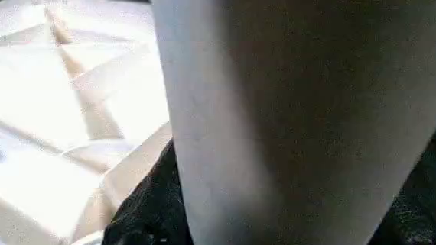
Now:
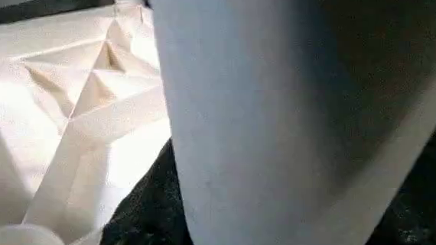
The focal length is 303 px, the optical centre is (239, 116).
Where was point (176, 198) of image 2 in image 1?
on the gripper
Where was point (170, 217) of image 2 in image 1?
on the gripper
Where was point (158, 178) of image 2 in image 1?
on the gripper
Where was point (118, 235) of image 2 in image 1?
on the gripper
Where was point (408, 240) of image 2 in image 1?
on the gripper
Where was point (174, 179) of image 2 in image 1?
on the gripper
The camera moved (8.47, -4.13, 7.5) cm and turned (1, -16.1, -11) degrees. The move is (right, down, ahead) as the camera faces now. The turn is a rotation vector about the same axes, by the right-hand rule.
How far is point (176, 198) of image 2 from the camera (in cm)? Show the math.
Match in image 1: it moves with the camera, so can't triangulate
Depth ≈ 7.6 cm
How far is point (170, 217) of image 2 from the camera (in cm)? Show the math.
Match in image 1: it moves with the camera, so can't triangulate
Depth ≈ 7.1 cm
